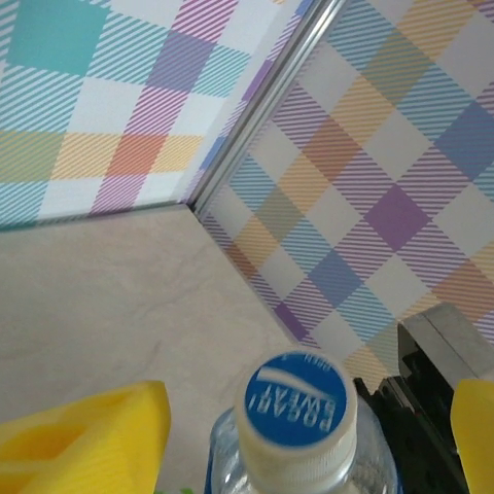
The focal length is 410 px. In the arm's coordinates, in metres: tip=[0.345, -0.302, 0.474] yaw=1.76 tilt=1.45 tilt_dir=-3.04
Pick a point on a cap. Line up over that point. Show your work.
Cap: pixel (297, 407)
Going straight down, the gripper lands at: (285, 422)
Offset right in the picture ~ 0.003 m
Offset up in the picture ~ 0.005 m
Picture right, in the arm's axes = (cos(yaw), sin(yaw)) = (cos(1.76), sin(1.76)) = (-0.188, 0.982)
Picture up, in the arm's axes = (-sin(yaw), cos(yaw)) = (-0.982, -0.188)
Move = offset right * picture right + offset up * picture up = 0.003 * (-0.188, 0.982) + 0.005 * (-0.982, -0.188) = (-0.005, 0.002) m
Goal = tip + move = (0.345, -0.302) + (-0.005, 0.002) = (0.340, -0.300) m
Length of the move = sqrt((-0.005)**2 + 0.002**2) = 0.005 m
Already lined up (within 0.02 m)? 0.005 < 0.02, so yes
